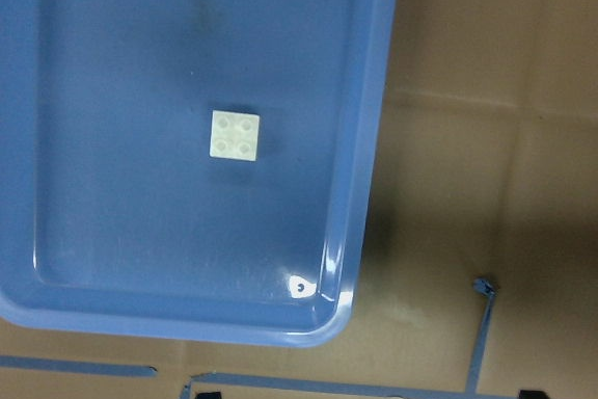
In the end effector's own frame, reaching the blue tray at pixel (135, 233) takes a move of 170 mm to the left, 26 mm up and 219 mm forward.
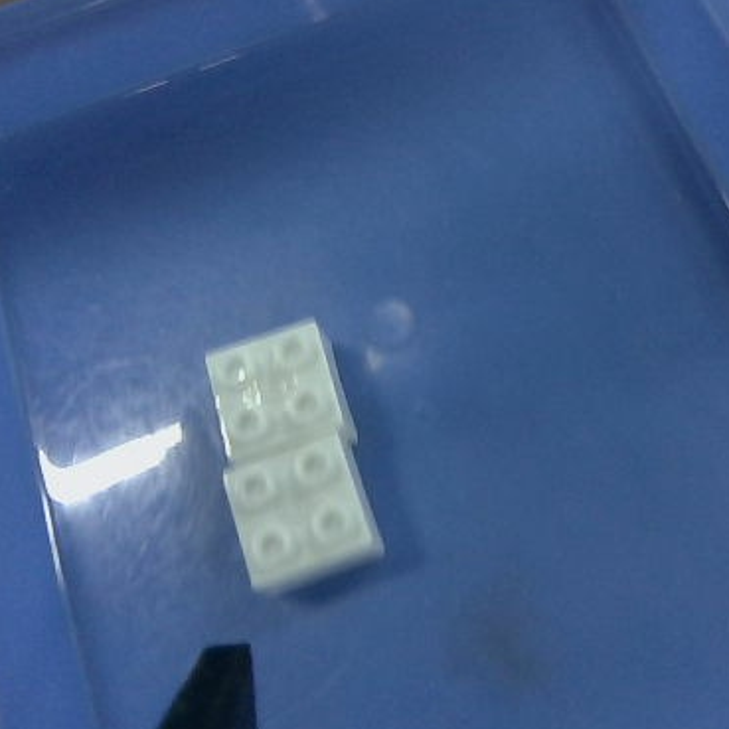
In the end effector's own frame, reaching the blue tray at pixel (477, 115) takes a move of 7 mm to the left, 112 mm up and 148 mm forward.
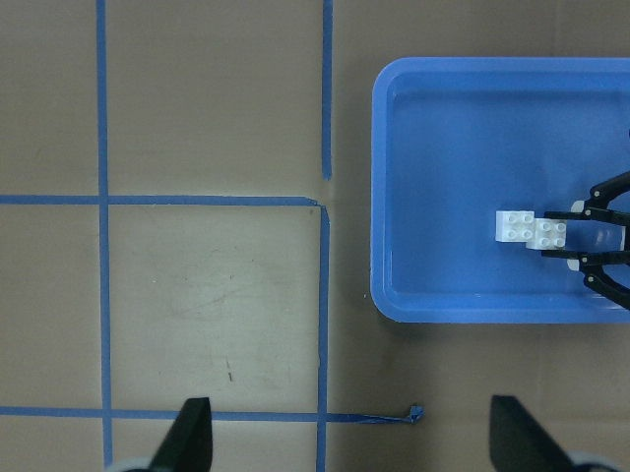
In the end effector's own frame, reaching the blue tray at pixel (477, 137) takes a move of 156 mm to the right, 127 mm up and 344 mm forward.
